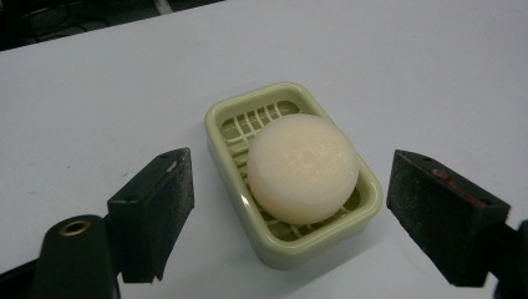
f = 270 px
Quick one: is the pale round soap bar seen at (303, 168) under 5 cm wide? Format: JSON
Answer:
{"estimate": false}
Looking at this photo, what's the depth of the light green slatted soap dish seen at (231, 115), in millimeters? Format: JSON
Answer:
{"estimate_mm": 204}
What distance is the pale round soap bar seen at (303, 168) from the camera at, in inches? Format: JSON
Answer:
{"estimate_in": 5.9}
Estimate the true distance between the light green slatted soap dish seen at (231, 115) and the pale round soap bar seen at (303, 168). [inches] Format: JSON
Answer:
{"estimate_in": 3.1}
